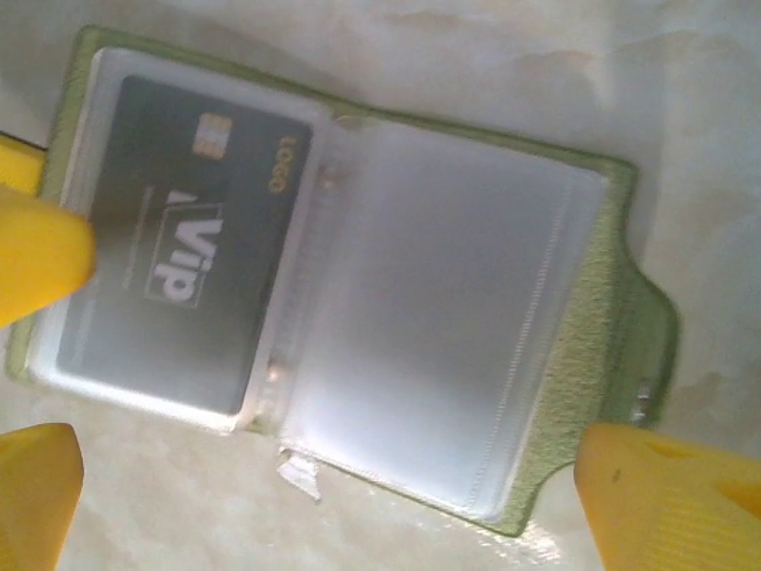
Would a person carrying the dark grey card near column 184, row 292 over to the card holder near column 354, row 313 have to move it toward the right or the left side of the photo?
right
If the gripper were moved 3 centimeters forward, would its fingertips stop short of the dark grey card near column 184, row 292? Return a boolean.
true
